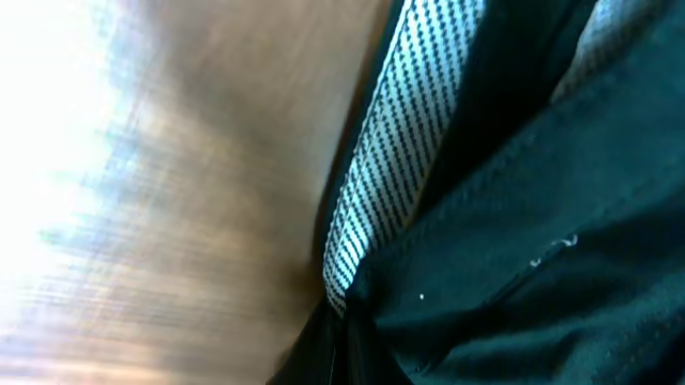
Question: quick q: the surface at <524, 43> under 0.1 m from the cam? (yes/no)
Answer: Yes

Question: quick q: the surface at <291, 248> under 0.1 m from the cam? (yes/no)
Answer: Yes

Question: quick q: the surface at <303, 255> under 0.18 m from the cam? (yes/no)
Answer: Yes

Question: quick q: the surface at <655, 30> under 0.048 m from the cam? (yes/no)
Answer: No

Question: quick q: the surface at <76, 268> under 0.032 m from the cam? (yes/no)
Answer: No

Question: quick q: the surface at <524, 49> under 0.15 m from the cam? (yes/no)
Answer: Yes

